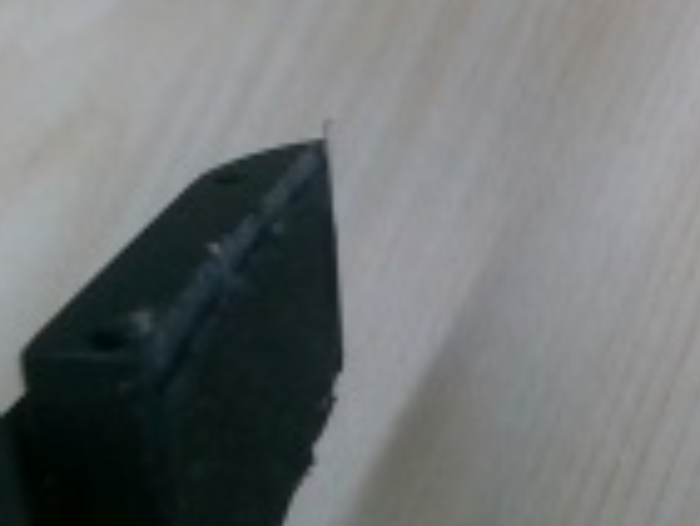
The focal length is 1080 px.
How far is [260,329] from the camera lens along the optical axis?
8.4cm

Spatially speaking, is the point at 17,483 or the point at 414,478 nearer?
the point at 17,483

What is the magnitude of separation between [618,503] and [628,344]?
0.058ft

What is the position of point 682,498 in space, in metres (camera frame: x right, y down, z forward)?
(0.035, 0.026, 0.114)

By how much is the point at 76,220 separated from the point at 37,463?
72 millimetres

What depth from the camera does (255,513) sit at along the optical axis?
0.084 metres

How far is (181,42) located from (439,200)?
0.137 ft

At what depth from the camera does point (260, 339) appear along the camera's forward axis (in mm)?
84

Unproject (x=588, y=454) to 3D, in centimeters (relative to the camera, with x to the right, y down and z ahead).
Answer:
(2.6, 2.1, 11.8)

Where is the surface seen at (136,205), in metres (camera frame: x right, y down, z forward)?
(-0.025, -0.007, 0.140)

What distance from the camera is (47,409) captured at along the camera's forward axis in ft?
0.234

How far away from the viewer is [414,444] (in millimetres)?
123

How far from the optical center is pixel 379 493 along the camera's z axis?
122 mm

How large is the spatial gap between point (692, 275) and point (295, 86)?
0.056m

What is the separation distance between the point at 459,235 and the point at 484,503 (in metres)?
0.031

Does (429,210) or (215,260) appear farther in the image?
(429,210)

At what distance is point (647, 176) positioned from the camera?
0.418 feet

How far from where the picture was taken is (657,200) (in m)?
0.126

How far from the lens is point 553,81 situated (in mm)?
135

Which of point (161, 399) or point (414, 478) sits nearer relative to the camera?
point (161, 399)
